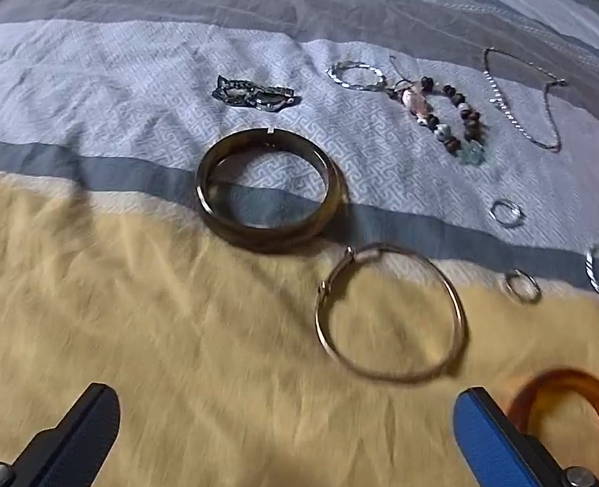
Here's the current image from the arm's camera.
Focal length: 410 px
Which sits in front relative to the camera, the spot at (331, 9) or the spot at (313, 416)?
spot at (313, 416)
How much distance separates the camera from the spot at (450, 238), in millimetres?
202
How far would I have to move to get from the spot at (450, 238) to the bedspread at (10, 284) in a straight line, in millimetres?
219
